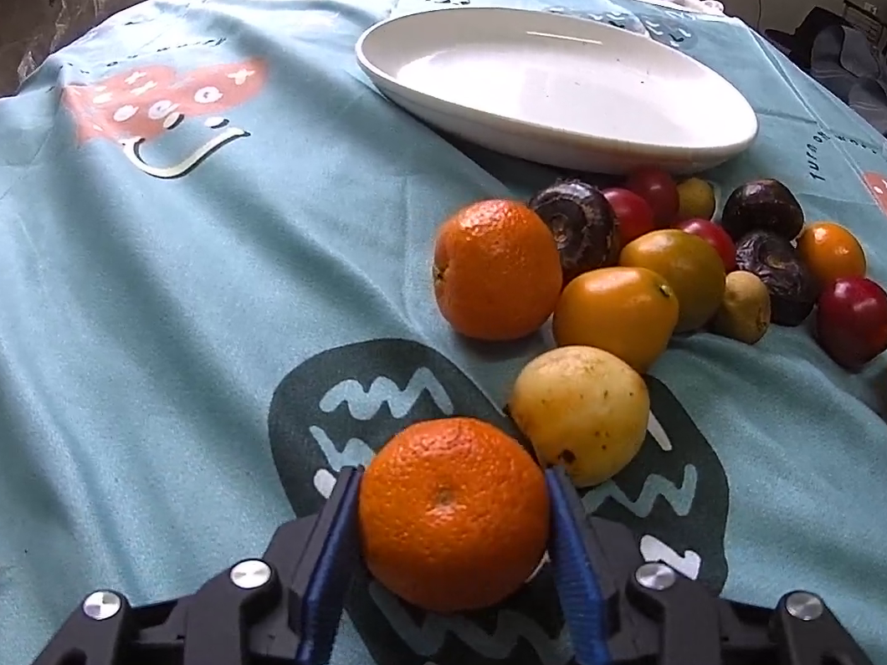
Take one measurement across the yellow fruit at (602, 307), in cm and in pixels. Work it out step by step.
Physical size ~ 3.7 cm
Edges: (561, 294), (673, 330)
Size in pixels = sqrt((673 - 561)**2 + (330 - 294)**2) = 118 px
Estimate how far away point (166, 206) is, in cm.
20.3
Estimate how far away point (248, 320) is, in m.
0.169
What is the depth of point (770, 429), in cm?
15.8
